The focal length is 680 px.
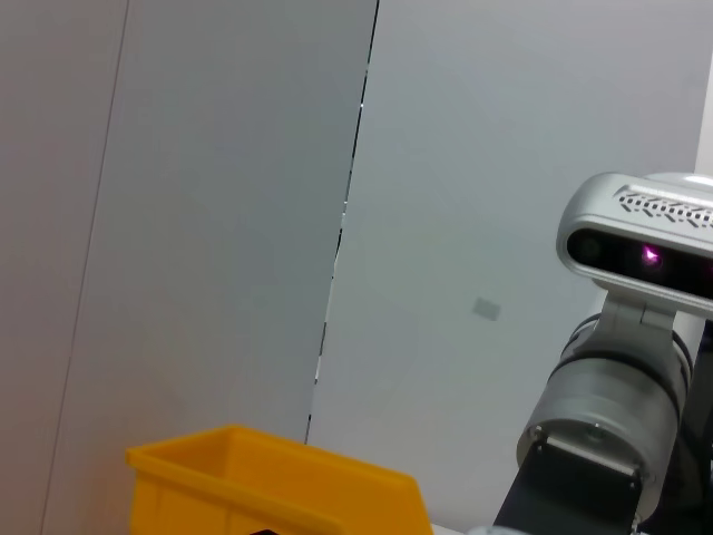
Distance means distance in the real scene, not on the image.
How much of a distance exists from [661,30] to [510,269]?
1.033ft

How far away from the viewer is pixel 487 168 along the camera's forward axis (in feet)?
2.693

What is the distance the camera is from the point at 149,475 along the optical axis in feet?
1.636

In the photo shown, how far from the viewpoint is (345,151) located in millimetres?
852

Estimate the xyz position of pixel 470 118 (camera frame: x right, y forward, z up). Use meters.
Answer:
(0.148, 0.829, 0.184)

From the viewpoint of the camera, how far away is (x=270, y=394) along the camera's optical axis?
2.517 feet

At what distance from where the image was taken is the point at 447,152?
835mm

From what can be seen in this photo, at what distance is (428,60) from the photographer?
846 mm

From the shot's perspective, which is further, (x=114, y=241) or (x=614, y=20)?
(x=614, y=20)

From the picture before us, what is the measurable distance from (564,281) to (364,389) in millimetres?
275

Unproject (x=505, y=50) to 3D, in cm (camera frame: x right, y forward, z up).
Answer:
(18.8, 81.9, 26.3)

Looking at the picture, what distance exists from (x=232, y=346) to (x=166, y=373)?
0.097 metres

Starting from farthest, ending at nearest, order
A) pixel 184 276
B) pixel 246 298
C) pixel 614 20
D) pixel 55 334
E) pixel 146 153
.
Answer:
pixel 614 20, pixel 246 298, pixel 184 276, pixel 146 153, pixel 55 334

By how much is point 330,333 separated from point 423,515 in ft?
1.163

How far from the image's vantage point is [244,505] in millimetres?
462

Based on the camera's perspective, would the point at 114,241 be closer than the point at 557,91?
Yes

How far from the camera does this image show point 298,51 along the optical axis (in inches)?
28.54

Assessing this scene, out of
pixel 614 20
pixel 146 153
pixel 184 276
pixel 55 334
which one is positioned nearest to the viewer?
pixel 55 334

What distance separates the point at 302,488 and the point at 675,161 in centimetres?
54.2

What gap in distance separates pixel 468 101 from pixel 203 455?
1.697ft

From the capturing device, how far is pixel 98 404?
0.533 metres

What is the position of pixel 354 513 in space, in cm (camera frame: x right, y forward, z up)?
(0.5, 56.2, -20.1)

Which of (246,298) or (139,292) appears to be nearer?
(139,292)
